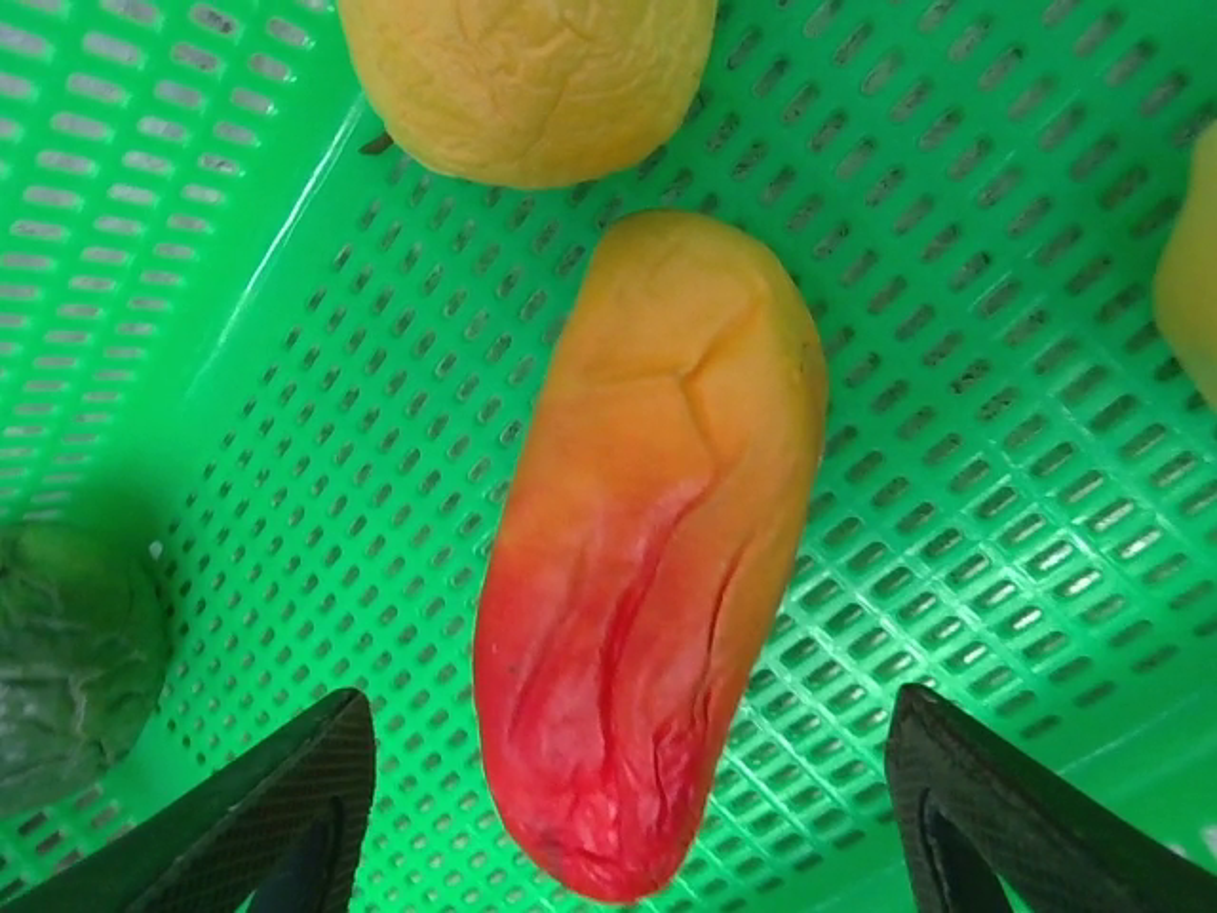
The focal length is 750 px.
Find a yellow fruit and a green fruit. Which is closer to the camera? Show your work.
Yellow fruit: at (514, 94), depth ≈ 9.7 cm
Green fruit: at (82, 613), depth ≈ 16.6 cm
Comparison: 9.7 < 16.6
Answer: yellow fruit
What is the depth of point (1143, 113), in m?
0.11
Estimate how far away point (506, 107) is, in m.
0.10
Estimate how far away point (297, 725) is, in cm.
8.0
